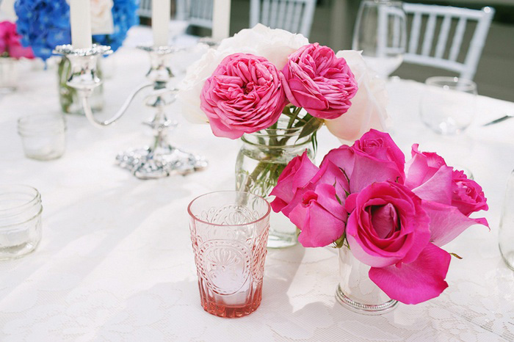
Tell me whether the glass flower vase at (268,170) is closer to the camera than the silver candelabra at (156,100). (Y/N) Answer: Y
Find the depth of the pink flower arrangement at (382,211). Answer: 0.660 m from the camera.
Estimate depth: the stemless glass at (229,249). Answer: 0.718 m from the camera.
